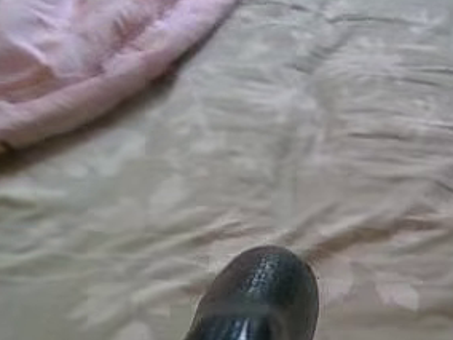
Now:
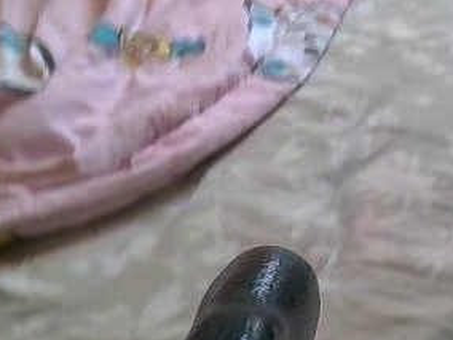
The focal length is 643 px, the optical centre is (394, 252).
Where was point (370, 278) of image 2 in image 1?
[361, 148]
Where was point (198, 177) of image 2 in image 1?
[172, 79]
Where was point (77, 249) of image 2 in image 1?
[70, 155]
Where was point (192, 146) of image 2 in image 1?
[161, 47]
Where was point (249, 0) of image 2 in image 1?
out of view
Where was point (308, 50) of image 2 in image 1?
out of view
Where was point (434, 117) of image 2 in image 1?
[389, 2]
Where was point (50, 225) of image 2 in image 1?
[38, 134]
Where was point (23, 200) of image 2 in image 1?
[6, 112]
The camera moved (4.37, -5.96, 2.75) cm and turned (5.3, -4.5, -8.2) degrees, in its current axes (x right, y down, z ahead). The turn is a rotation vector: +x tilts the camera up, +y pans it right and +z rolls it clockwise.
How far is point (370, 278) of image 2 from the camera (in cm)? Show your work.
Match in image 1: (361, 148)
Lens distortion: small
Corrected for the turn = (361, 148) rotated by (-5.3, 4.5, 8.2) degrees = (422, 208)
Shift in y = 208 − 278 = -70 px
Pixels from centre = 208 − 252 = -44 px
Depth = (focal length × move down − pixels from centre × move ahead) ÷ shift = (643 × (-5.96) − (-44) × 2.75) ÷ (-70) = (-3832.28 − (-121)) ÷ (-70) = -3711.28 ÷ (-70) = 53.0 cm
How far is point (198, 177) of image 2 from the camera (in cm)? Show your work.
Match in image 1: (172, 79)
Lens distortion: small
Corrected for the turn = (172, 79) rotated by (-5.3, 4.5, 8.2) degrees = (253, 119)
Shift in y = 119 − 177 = -58 px
Pixels from centre = 119 − 252 = -133 px
Depth = (focal length × move down − pixels from centre × move ahead) ÷ shift = (643 × (-5.96) − (-133) × 2.75) ÷ (-58) = (-3832.28 − (-365.75)) ÷ (-58) = -3466.53 ÷ (-58) = 59.8 cm
